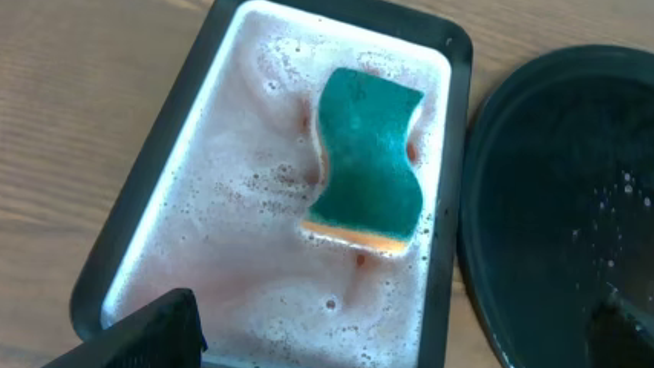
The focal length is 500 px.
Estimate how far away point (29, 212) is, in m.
0.28
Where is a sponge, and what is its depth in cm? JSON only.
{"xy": [366, 207], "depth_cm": 30.1}
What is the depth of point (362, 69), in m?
0.38
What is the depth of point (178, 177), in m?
0.30
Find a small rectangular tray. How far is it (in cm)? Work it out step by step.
Location: (216, 193)
Edge pixels: (144, 143), (457, 224)
Apparent size = sqrt((457 - 144)^2 + (224 - 143)^2) = 323 px
Actual size ≈ 20.1 cm
Distance from the camera = focal length * actual size / apparent size = 500 * 20.1 / 323 = 31.1 cm
